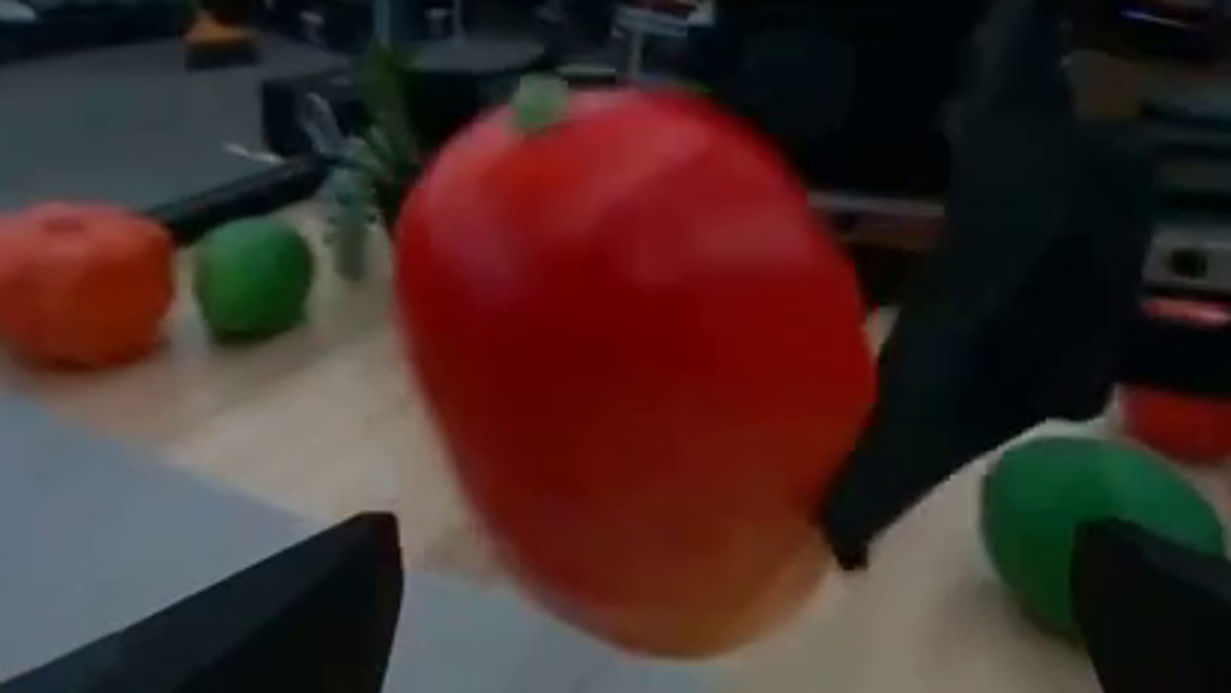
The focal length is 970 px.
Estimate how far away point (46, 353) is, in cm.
39.3
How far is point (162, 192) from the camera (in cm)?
264.5
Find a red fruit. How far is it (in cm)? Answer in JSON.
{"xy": [634, 306], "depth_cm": 10.6}
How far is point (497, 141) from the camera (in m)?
0.112
